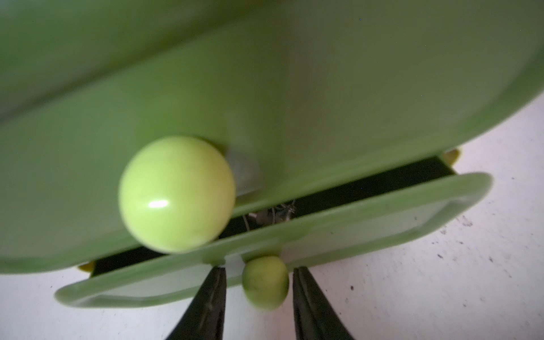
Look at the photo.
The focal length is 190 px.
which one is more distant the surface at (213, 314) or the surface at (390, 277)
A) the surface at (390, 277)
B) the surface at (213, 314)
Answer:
A)
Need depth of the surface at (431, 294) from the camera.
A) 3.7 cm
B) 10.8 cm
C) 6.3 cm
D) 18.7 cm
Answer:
B)
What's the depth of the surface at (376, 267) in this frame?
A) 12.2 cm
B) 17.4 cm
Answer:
A)
